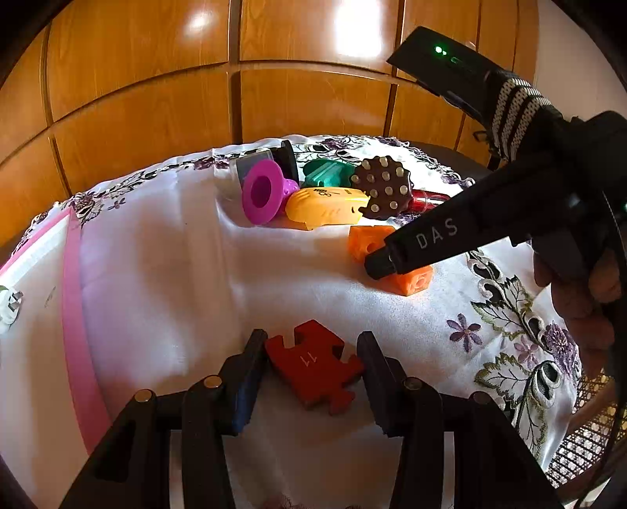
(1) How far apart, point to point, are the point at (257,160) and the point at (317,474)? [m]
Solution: about 0.238m
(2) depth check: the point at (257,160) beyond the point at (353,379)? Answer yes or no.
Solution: yes
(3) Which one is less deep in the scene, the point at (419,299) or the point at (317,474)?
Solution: the point at (317,474)
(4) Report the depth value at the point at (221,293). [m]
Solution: about 0.139m
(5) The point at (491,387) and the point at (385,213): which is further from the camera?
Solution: the point at (385,213)
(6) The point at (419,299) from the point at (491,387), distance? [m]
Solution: about 0.077m
